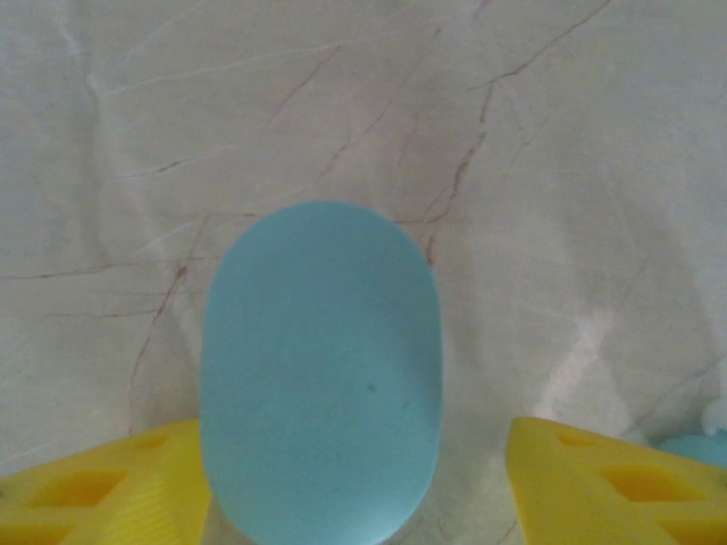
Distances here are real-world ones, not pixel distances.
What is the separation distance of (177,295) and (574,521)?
3.29 inches

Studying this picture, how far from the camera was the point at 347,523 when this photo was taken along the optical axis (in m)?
0.069

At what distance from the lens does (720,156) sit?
106 mm

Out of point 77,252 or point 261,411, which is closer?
point 261,411

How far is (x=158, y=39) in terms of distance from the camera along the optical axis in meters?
0.099

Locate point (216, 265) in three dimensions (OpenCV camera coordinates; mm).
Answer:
(-31, -2, 97)

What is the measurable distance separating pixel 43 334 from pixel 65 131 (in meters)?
0.044

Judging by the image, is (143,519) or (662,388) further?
(662,388)

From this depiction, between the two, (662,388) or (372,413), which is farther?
(662,388)

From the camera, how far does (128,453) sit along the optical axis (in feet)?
0.231

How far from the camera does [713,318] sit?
104 millimetres

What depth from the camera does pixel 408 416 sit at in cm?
6.7

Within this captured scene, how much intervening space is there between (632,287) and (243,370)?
0.089 m

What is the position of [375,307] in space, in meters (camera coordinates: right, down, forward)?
(0.003, 0.005, 0.069)

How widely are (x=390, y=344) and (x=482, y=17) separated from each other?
84mm

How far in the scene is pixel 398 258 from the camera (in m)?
0.072

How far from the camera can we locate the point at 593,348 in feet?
0.333

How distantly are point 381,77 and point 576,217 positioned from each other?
0.182 ft

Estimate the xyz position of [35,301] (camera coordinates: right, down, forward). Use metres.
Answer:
(-0.069, 0.006, 0.094)

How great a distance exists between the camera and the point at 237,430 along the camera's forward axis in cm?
6.6
